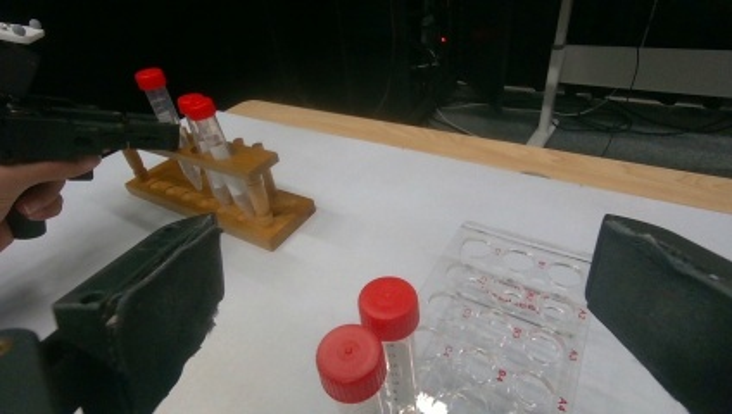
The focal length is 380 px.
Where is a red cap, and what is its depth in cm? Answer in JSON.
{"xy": [349, 357], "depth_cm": 11.2}
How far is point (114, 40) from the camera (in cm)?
115.8
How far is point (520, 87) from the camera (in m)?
2.095
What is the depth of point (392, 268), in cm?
31.1
